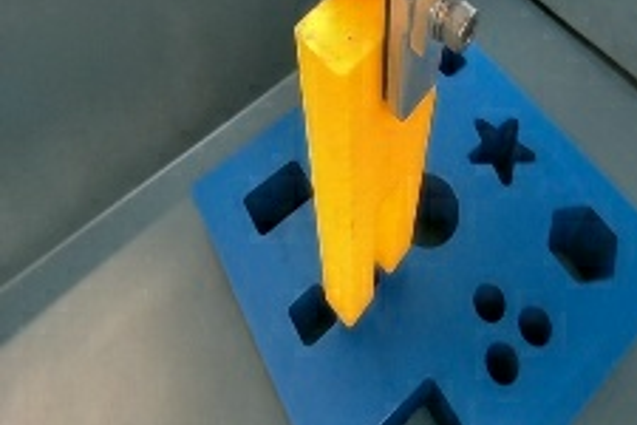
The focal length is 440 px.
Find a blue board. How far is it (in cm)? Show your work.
Position in the image: (528, 279)
Endpoints: (270, 368), (632, 207)
Apparent size = √((632 - 270)² + (368 - 207)²) = 396 px
Actual size ≈ 23.6 cm
Distance from the camera = focal length × actual size / apparent size = 440 × 23.6 / 396 = 26.2 cm
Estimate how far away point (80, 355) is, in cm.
30.6
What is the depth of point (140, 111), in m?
0.35
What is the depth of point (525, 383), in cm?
23.6
